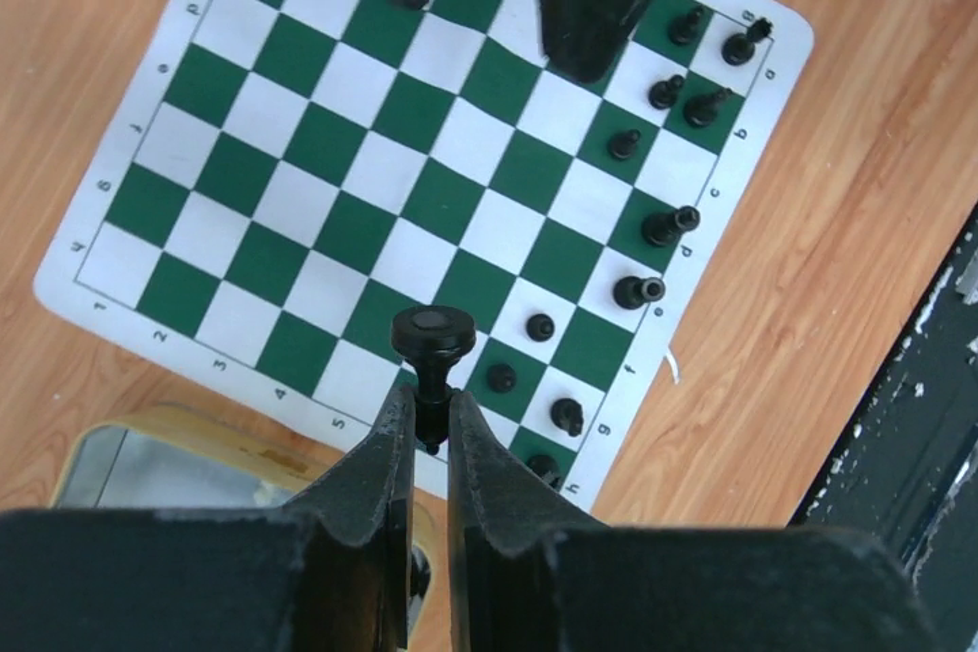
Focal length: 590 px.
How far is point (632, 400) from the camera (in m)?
0.33
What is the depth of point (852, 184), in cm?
33.4
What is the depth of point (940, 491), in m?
0.34
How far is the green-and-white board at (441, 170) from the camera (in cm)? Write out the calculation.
Physical size ≈ 33.3 cm
Edge pixels: (157, 33), (691, 291)
Size in the image = √((691 - 157)² + (291 - 33)²) = 593 px
Distance from the camera = focal length × physical size / size in the image = 590 × 33.3 / 593 = 33.1 cm
